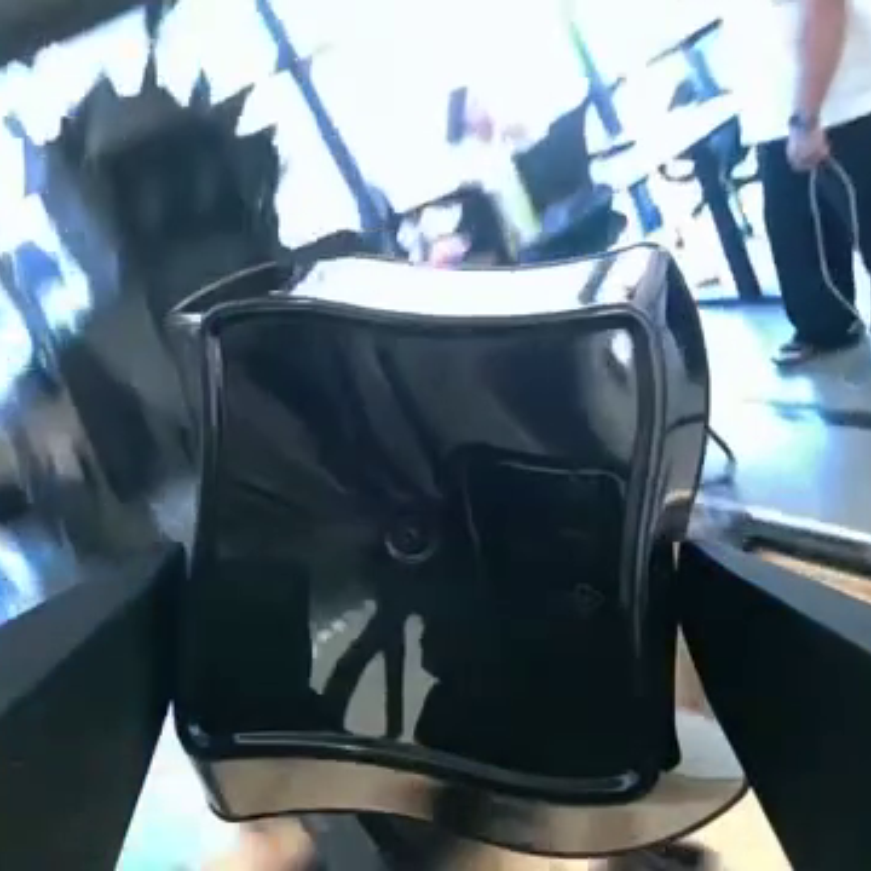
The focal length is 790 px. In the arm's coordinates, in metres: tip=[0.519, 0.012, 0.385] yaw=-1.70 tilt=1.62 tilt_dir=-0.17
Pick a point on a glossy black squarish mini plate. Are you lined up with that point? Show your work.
Glossy black squarish mini plate: pixel (427, 506)
Spot straight below the gripper: (448, 570)
Offset right in the image: about 0.003 m
Offset up in the image: about -0.011 m (as if seen from straight overhead; perspective puts the point's pixel above the landing spot)
Image right, in the arm's axes = (cos(yaw), sin(yaw)) = (cos(-1.70), sin(-1.70)) = (-0.129, -0.992)
Image up, in the arm's axes = (-sin(yaw), cos(yaw)) = (0.992, -0.129)
Move = offset right * image right + offset up * image up = 0.003 * (-0.129, -0.992) + (-0.011) * (0.992, -0.129) = (-0.011, -0.002) m
Target = tip + move = (0.519, 0.012) + (-0.011, -0.002) = (0.508, 0.010) m
Distance to move = sqrt((-0.011)^2 + (-0.002)^2) = 0.011 m
Lined up (within 0.02 m)? 0.011 < 0.02, so yes
